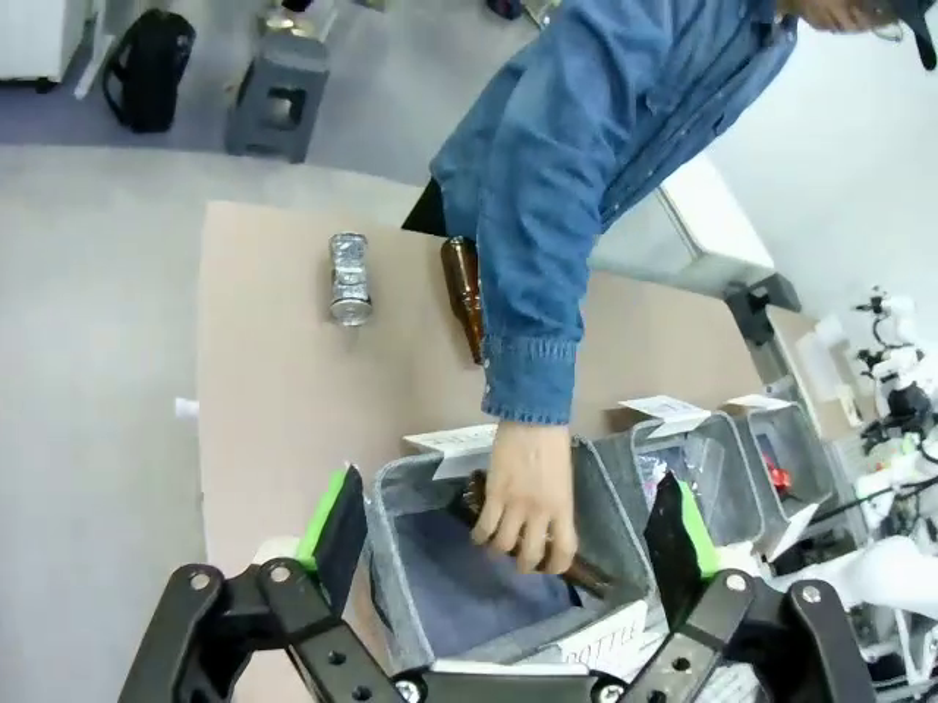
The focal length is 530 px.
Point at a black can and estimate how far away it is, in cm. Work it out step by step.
Position in the image: (348, 277)
Opposite edges: (351, 233), (351, 325)
Size in pixels = 325 − 233 = 92 px
Real size ≈ 11.8 cm
Depth = focal length × real size ÷ size in pixels = 530 × 11.8 ÷ 92 = 68.0 cm
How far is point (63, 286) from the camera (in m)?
1.15
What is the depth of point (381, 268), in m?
0.75
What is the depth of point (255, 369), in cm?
57.0
